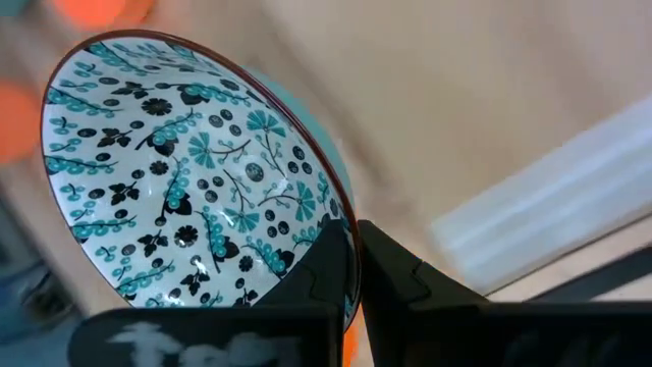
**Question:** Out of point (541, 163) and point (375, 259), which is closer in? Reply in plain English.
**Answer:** Of point (541, 163) and point (375, 259), the lower depth value goes to point (375, 259).

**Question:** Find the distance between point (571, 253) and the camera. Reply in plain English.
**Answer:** Along the camera's viewing axis, point (571, 253) is 30.0 cm out.

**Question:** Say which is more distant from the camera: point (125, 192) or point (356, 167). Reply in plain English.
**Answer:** Of point (125, 192) and point (356, 167), the more remote from the camera is point (356, 167).

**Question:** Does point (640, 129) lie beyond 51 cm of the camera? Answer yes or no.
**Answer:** No.

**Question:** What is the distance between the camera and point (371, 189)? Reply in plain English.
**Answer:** The depth of point (371, 189) is 33.7 cm.

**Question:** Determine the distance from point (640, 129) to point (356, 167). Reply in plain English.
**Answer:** Point (356, 167) lies at a distance from point (640, 129) of about 23.7 cm.

